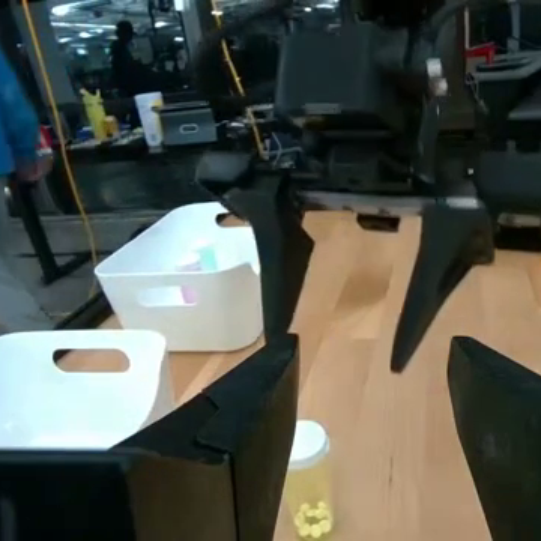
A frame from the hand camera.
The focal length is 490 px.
fingertip-to-bottle located at (x=305, y=484) lateral offset - 24 mm left.
Tool tip up/down in camera frame to the bottle located at (x=305, y=484) - Down.
forward gap from the fingertips along the gripper's axis to the bottle located at (x=305, y=484) - 99 mm.
